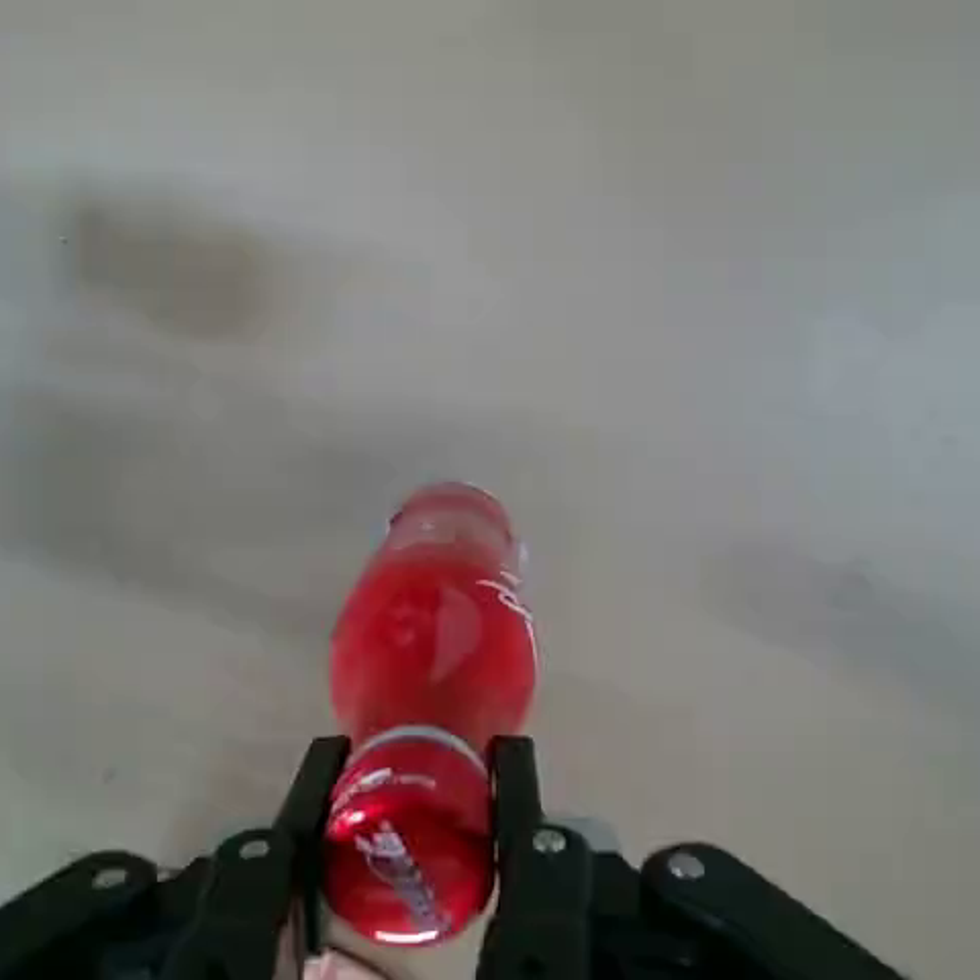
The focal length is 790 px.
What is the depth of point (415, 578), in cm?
18.4
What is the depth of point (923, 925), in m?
0.469
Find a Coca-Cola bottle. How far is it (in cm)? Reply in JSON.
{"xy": [433, 664], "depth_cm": 16.4}
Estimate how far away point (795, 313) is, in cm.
45.2
